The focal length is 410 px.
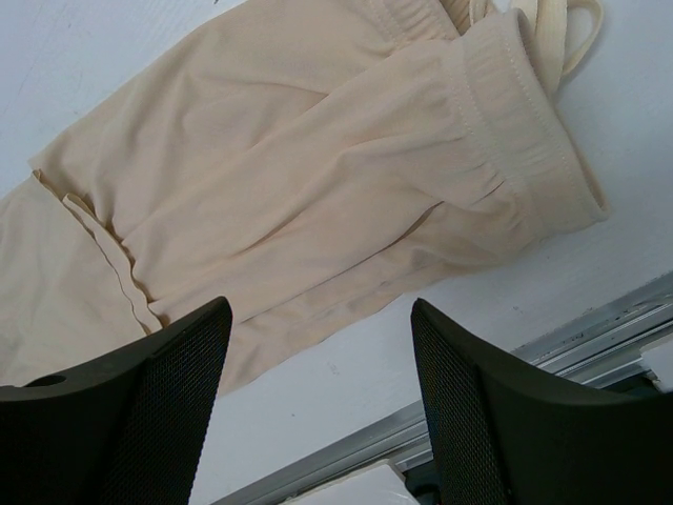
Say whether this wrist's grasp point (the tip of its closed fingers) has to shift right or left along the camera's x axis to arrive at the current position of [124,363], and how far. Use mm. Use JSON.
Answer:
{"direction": "left", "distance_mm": 38}

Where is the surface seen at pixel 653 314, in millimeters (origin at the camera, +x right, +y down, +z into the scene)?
(202, 35, 259)

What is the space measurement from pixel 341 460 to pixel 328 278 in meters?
0.186

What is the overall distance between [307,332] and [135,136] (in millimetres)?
194

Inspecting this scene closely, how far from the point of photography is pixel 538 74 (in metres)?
0.197

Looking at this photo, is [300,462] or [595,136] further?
[300,462]

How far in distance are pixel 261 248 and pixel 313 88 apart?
0.116 metres

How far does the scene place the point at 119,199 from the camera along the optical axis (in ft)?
1.063

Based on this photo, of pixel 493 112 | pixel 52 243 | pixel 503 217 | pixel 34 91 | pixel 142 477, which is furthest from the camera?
pixel 52 243

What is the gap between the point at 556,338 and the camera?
10.77 inches

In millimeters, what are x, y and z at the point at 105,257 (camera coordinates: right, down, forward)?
(-196, -1, 346)

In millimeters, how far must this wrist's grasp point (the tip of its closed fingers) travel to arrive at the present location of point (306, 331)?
175

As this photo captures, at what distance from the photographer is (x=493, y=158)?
19.3cm

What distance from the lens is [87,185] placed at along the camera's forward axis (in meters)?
0.328

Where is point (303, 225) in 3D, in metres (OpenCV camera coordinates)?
(-0.023, -0.023, 0.285)

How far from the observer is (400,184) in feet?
0.799

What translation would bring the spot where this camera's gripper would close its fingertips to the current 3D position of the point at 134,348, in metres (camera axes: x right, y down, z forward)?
(-0.041, 0.004, -0.054)

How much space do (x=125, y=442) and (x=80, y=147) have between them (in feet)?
1.035

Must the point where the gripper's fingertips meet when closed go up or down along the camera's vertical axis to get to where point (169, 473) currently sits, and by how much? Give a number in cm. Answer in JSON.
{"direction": "down", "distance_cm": 3.4}

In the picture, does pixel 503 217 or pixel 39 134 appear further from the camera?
pixel 39 134

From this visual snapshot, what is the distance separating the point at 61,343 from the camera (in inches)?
15.84

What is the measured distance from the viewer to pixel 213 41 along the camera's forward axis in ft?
0.851

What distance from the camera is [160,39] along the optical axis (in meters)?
0.273

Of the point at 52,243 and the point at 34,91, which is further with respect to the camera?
the point at 52,243

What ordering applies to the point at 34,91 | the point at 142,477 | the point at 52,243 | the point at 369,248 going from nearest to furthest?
the point at 142,477, the point at 369,248, the point at 34,91, the point at 52,243

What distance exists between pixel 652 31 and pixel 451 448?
0.227 meters

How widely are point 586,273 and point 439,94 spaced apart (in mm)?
145
